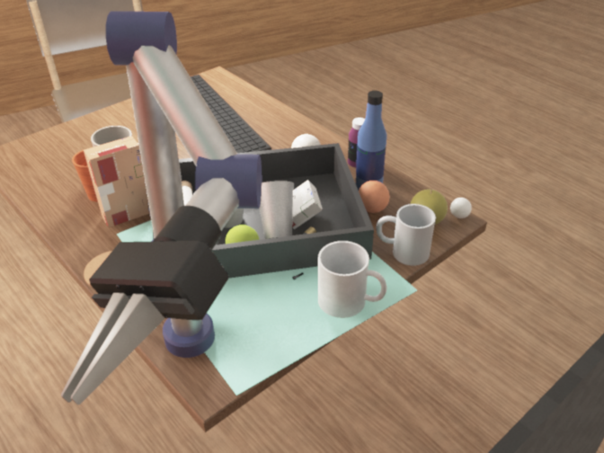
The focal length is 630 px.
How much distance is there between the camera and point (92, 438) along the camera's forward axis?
6.239 feet

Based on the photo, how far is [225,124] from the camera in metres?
1.558

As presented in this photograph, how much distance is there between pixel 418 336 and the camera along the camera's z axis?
2177mm

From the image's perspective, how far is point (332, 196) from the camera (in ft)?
4.433

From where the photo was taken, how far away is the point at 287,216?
1.202m

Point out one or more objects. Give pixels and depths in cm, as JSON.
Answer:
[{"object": "ball", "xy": [374, 196], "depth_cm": 126.8}, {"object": "mug", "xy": [408, 237], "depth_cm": 115.0}, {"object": "cup", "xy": [277, 208], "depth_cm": 119.4}]

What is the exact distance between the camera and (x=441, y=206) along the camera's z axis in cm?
123.7

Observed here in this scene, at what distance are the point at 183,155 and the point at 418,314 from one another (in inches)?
45.23

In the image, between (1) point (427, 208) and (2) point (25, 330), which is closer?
(1) point (427, 208)

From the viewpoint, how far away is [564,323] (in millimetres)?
2213

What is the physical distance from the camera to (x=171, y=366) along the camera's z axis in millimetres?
1020

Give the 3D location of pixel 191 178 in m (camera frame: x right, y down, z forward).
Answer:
(-0.237, -0.104, 1.360)

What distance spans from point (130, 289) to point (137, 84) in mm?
284

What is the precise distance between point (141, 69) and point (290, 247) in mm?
491

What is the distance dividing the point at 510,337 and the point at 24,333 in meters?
1.696

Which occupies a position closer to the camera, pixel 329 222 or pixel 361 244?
pixel 361 244

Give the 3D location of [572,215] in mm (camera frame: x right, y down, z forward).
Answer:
(1170, -49, 2675)
